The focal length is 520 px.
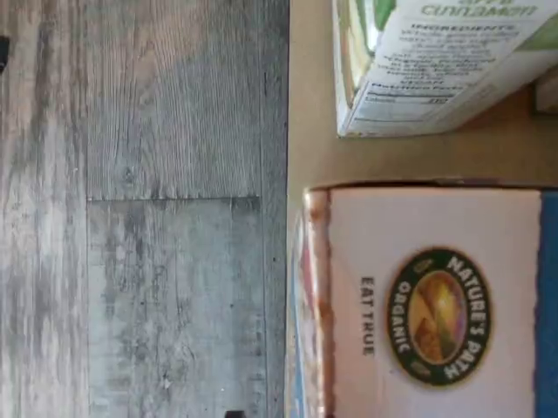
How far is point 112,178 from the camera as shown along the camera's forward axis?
0.400 metres

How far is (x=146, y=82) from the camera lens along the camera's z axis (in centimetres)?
40.1

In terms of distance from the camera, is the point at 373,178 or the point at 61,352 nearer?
the point at 373,178

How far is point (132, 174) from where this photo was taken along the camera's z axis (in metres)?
0.399

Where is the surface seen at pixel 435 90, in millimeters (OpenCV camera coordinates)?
(54, -46, 191)

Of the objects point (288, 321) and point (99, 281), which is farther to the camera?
point (99, 281)

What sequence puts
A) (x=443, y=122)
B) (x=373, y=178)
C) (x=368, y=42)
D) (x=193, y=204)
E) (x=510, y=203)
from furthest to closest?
1. (x=193, y=204)
2. (x=373, y=178)
3. (x=443, y=122)
4. (x=368, y=42)
5. (x=510, y=203)

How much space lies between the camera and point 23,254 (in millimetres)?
405

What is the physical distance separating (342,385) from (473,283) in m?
0.034

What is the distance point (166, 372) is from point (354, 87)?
0.912ft

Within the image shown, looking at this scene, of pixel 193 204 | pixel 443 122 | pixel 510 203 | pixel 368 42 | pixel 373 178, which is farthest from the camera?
pixel 193 204

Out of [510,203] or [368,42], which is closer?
[510,203]

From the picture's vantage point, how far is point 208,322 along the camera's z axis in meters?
0.392

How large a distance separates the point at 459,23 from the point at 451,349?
0.255ft

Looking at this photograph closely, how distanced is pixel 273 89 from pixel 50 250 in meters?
0.209

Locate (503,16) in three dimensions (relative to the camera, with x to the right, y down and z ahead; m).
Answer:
(0.051, -0.048, 0.125)

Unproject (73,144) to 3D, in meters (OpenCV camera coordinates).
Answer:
(-0.162, -0.056, 0.403)

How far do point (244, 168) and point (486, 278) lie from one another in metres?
0.298

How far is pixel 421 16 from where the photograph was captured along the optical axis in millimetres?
127

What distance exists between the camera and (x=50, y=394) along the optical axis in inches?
15.76

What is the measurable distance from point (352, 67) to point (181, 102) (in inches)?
9.09

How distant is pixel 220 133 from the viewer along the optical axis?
39.6 cm

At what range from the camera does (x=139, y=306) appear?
1.299ft
